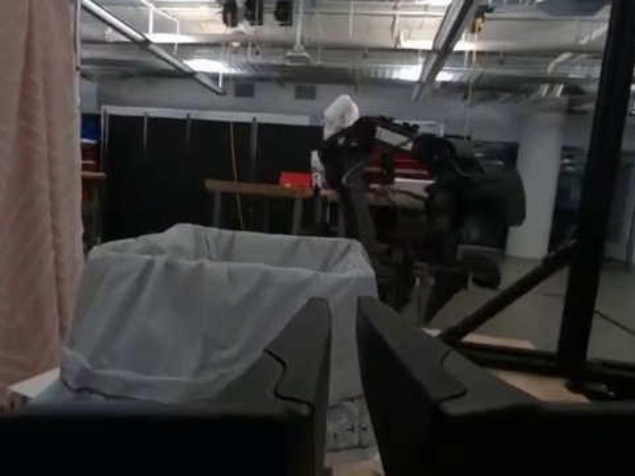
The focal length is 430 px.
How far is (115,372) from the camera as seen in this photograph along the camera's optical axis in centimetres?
24.3

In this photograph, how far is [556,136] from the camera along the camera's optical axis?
509.6 centimetres

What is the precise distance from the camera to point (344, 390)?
285 mm

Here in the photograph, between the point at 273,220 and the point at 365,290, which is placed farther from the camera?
the point at 273,220

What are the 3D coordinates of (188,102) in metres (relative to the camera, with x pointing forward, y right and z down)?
(5.103, -1.549, -1.624)

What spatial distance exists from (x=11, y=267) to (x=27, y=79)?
538 mm

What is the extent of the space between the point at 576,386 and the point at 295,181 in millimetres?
2860

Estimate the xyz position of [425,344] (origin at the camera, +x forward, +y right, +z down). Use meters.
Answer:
(0.078, 0.020, 0.019)

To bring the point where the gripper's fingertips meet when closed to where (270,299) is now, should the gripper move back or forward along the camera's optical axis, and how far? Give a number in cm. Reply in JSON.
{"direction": "forward", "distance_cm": 15.7}

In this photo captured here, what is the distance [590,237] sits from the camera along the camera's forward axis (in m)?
0.71

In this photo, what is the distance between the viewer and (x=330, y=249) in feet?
1.44

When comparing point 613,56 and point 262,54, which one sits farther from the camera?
point 262,54

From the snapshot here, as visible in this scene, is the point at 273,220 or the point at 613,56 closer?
the point at 613,56

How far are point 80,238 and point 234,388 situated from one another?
160.6cm

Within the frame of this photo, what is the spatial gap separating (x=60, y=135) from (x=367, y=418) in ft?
4.58

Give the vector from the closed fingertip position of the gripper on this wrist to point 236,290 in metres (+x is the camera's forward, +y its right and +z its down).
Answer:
(0.153, -0.058, 0.012)

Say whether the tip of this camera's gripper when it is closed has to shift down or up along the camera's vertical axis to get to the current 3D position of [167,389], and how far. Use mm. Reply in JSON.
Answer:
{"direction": "down", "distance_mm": 68}

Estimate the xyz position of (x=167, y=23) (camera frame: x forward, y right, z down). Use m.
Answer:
(4.742, -1.681, -2.402)

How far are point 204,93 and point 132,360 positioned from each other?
533.4cm

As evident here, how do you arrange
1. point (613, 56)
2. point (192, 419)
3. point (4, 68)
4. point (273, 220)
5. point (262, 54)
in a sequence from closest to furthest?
point (192, 419) < point (613, 56) < point (4, 68) < point (273, 220) < point (262, 54)

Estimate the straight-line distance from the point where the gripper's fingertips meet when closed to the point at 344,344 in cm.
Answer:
17.4

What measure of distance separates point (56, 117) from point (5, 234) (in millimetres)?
385

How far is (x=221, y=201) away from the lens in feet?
10.65

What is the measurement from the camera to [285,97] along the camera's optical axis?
5.16m

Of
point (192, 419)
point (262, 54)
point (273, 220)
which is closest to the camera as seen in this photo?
point (192, 419)

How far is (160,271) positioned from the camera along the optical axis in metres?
0.26

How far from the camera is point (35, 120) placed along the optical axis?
119.9 cm
